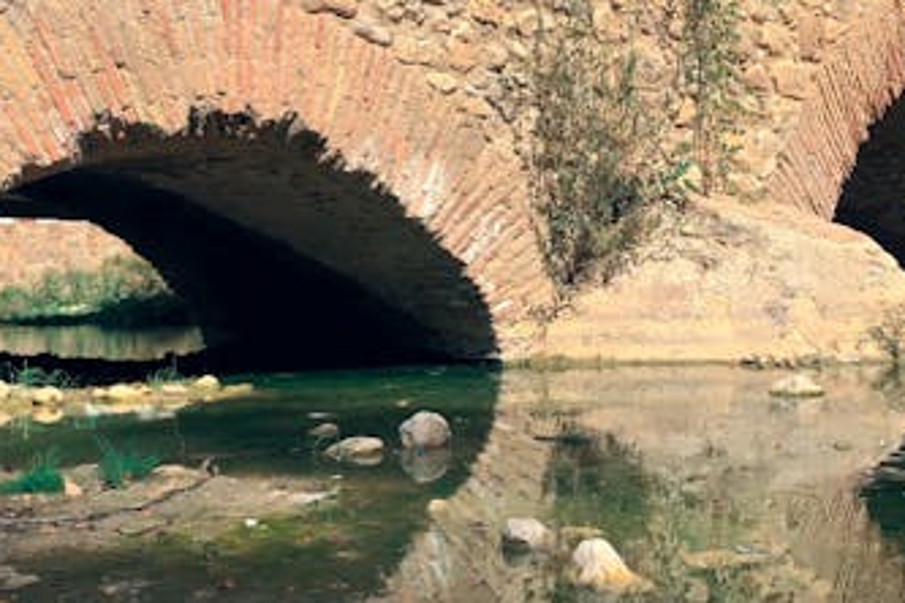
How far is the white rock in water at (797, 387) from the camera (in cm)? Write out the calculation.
Endpoints: (769, 387), (824, 388)
True size ≈ 26.4 cm
Apparent size = √((824 - 769)² + (388 - 387)²) = 55 px
Focal length ≈ 1450 px
Distance = focal length × true size / apparent size = 1450 × 26.4 / 55 = 696.0 cm
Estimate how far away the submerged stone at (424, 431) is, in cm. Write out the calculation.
Endpoints: (397, 429), (451, 429)
True size ≈ 21.2 cm
Apparent size = 451 - 397 = 54 px
Distance = focal length × true size / apparent size = 1450 × 21.2 / 54 = 569.3 cm
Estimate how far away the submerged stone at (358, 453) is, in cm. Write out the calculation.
Endpoints: (323, 451), (386, 451)
True size ≈ 23.2 cm
Apparent size = 386 - 323 = 63 px
Distance = focal length × true size / apparent size = 1450 × 23.2 / 63 = 534.0 cm
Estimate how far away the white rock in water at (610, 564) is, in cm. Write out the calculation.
Endpoints: (582, 538), (632, 591)
True size ≈ 17.3 cm
Apparent size = √((632 - 582)² + (591 - 538)²) = 73 px
Distance = focal length × true size / apparent size = 1450 × 17.3 / 73 = 343.6 cm
